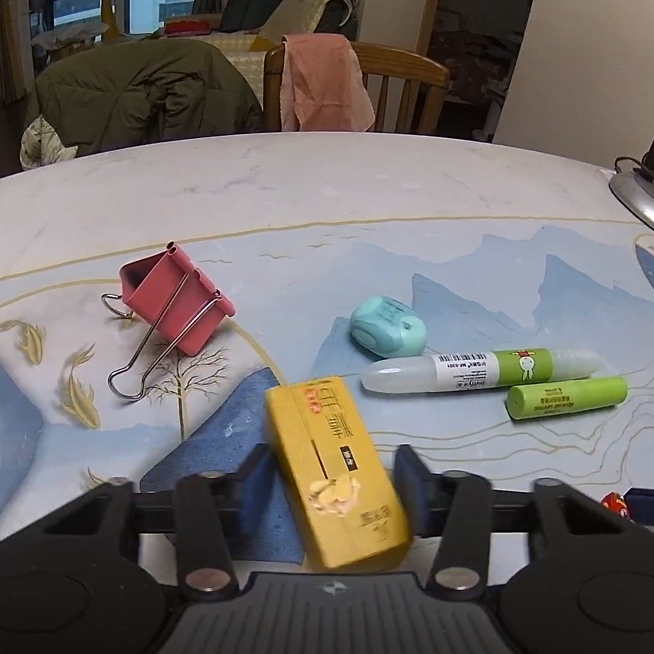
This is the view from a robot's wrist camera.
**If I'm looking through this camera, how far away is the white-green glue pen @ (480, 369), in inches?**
8 inches.

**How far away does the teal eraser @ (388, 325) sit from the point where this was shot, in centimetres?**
20 centimetres.

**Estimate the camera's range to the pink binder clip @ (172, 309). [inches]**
7 inches.

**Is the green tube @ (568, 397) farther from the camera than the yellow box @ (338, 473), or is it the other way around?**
The green tube.

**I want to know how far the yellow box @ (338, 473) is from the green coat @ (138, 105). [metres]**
1.04 metres.

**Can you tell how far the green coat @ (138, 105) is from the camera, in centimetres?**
82 centimetres.

